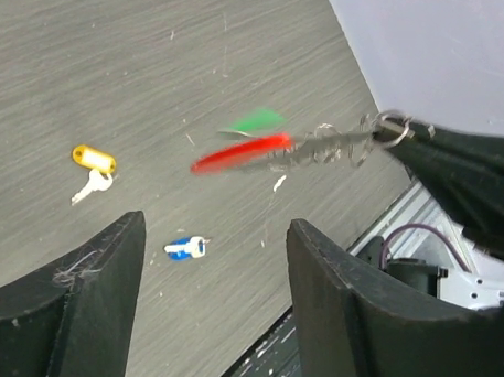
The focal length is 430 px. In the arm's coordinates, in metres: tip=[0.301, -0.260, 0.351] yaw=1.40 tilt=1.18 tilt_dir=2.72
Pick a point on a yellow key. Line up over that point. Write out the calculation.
Yellow key: pixel (86, 157)
Spot straight below the gripper: (38, 252)
Error right in the picture ≈ 0.038 m
Error up in the picture ≈ 0.102 m
Picture right, in the arm's axes = (cos(yaw), sin(yaw)) = (cos(1.40), sin(1.40)) = (0.170, 0.985)
Picture up, in the arm's axes = (-sin(yaw), cos(yaw)) = (-0.985, 0.170)
Move = error right * picture right + error up * picture up = 0.038 * (0.170, 0.985) + 0.102 * (-0.985, 0.170) = (-0.094, 0.055) m
Goal = tip + move = (0.301, -0.260) + (-0.094, 0.055) = (0.207, -0.205) m
Length of the move = sqrt((-0.094)^2 + 0.055^2) = 0.109 m
Lined up already (within 0.02 m)? 0.109 >= 0.02, so no
